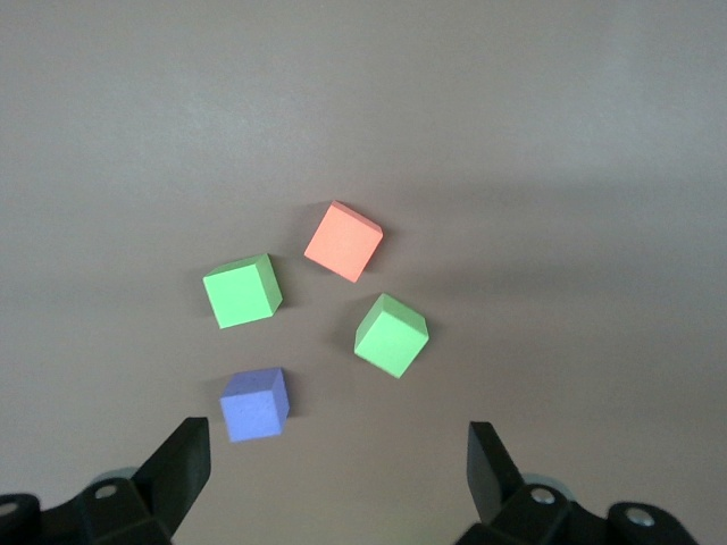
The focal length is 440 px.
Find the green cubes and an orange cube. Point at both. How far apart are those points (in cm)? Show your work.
Green cubes: at (241, 291), depth ~ 45.9 cm
Orange cube: at (343, 241), depth ~ 45.1 cm
Difference in the image plane ~ 11.9 cm
Depth difference = 45.9 - 45.1 = 0.8 cm
Straight-line distance = sqrt(difference in the image plane**2 + depth difference**2) = sqrt(11.9**2 + 0.8**2) = 11.9 cm
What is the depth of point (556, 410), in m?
0.568
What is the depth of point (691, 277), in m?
0.525
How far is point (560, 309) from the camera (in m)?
0.533
